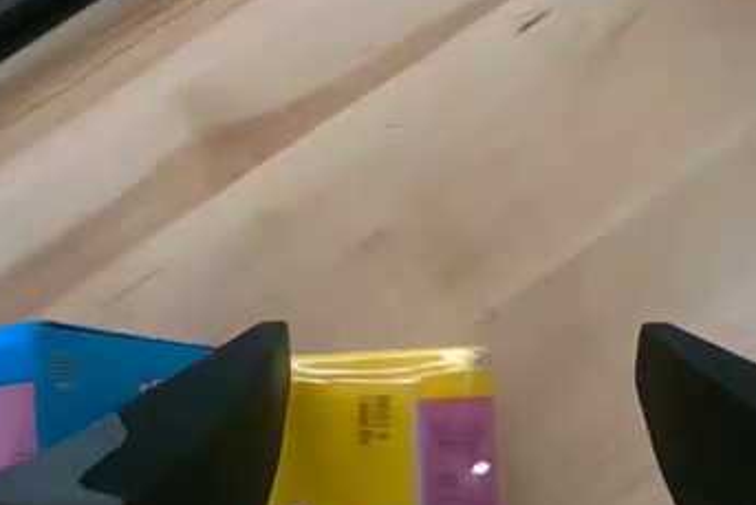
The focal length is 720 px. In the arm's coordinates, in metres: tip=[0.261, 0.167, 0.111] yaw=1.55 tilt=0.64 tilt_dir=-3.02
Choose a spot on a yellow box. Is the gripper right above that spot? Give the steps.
Yellow box: pixel (384, 484)
Going straight down, the gripper lands at: (474, 361)
Gap right in the picture ~ -0.015 m
Gap up in the picture ~ -0.019 m
Picture right, in the arm's axes = (cos(yaw), sin(yaw)) = (cos(1.55), sin(1.55)) = (0.021, 1.000)
Picture up, in the arm's axes = (-sin(yaw), cos(yaw)) = (-1.000, 0.021)
Move = gap right * picture right + gap up * picture up = -0.015 * (0.021, 1.000) + (-0.019) * (-1.000, 0.021) = (0.019, -0.015) m
Target = tip + move = (0.261, 0.167) + (0.019, -0.015) = (0.280, 0.152) m
Distance to move = sqrt(0.019**2 + (-0.015)**2) = 0.024 m
Lined up (within 0.02 m)? 0.024 >= 0.02, so no
